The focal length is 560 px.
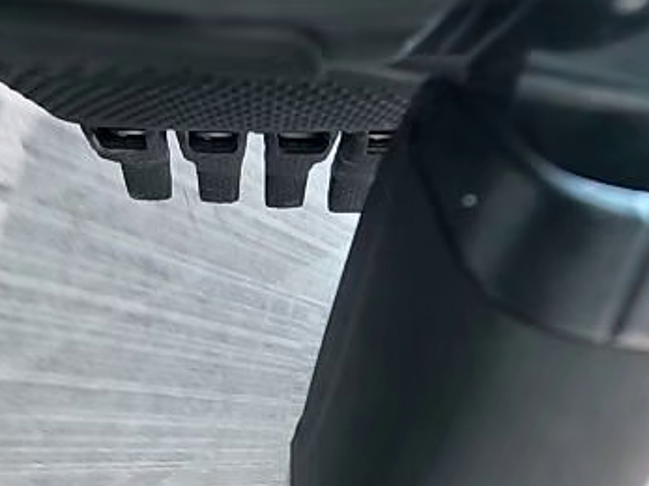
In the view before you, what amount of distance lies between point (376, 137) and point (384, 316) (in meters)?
0.049

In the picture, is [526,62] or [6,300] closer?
[526,62]

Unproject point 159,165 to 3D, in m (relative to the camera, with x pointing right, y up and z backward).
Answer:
(-0.039, 0.018, -0.130)

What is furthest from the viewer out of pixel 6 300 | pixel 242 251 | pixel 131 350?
pixel 242 251

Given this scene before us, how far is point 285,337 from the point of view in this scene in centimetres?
100.1

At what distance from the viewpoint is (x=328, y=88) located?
0.063 meters

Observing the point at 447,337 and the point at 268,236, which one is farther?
the point at 268,236

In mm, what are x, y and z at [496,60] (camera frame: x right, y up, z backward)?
(14, 15, -52)

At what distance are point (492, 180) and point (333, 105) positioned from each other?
0.028 metres

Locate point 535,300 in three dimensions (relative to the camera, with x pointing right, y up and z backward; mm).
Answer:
(17, -5, -46)

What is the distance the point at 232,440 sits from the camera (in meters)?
0.904

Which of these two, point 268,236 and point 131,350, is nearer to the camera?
point 131,350

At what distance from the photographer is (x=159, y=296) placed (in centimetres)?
77.1

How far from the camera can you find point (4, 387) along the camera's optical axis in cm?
60.0

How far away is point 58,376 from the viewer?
654 millimetres

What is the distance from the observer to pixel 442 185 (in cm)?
5.1

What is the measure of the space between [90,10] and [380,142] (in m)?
0.061

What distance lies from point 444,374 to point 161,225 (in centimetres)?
75.9

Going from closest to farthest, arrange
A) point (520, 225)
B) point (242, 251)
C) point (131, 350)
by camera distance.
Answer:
point (520, 225)
point (131, 350)
point (242, 251)

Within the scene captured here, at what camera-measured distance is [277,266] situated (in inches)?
38.31

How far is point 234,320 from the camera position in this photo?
0.894 m

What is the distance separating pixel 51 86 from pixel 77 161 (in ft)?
2.143

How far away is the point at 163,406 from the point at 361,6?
817 millimetres
